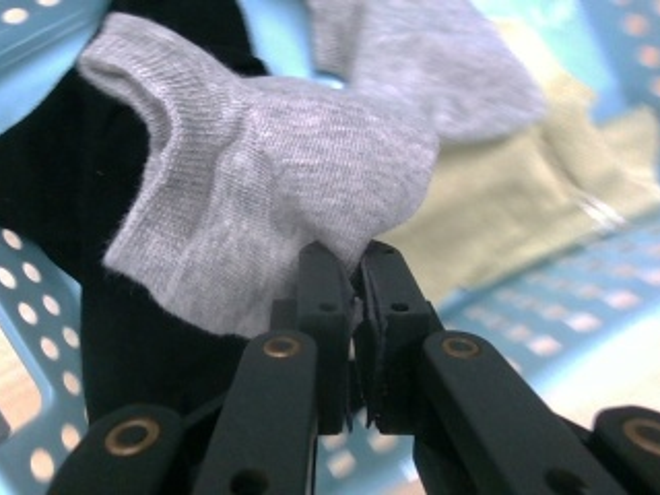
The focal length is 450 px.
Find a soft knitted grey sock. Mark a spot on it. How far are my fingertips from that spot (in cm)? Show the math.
Where the fingertips would meet: pixel (341, 277), depth ≈ 11.4 cm
Soft knitted grey sock: pixel (423, 56), depth ≈ 18.9 cm
Ahead = object depth - fingertip depth = 18.9 - 11.4 = 7.5 cm
Right of the fingertips ≈ 4.1 cm
Down from the fingertips ≈ -8.8 cm
Total distance = √(ahead² + right² + down²) = √(7.5² + 4.1² + (-8.8)²) = 12.3 cm
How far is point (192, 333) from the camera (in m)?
0.19
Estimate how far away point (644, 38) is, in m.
0.19
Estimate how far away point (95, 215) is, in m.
0.18
